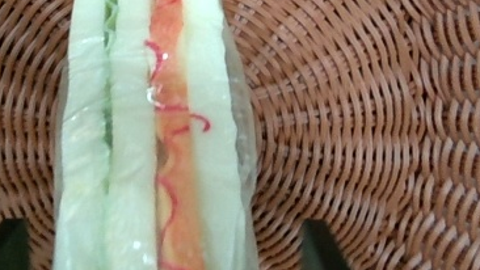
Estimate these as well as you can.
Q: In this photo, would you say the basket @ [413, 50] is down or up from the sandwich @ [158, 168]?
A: up
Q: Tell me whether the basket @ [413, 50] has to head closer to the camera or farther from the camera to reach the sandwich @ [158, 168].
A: closer
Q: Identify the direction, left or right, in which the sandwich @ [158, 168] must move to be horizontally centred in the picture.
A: right
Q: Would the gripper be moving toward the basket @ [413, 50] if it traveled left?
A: No
